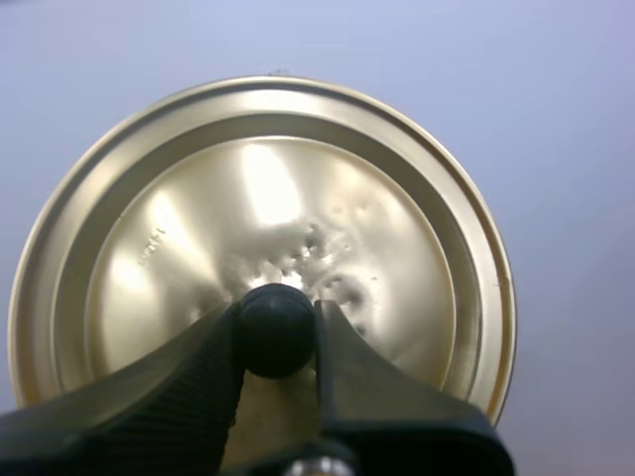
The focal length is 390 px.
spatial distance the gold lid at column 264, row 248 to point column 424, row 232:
6.3 cm.
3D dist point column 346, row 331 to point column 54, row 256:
11.1 cm.
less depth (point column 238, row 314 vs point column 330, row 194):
Point column 238, row 314.
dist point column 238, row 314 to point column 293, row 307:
1.8 cm.
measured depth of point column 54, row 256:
13.7 cm.
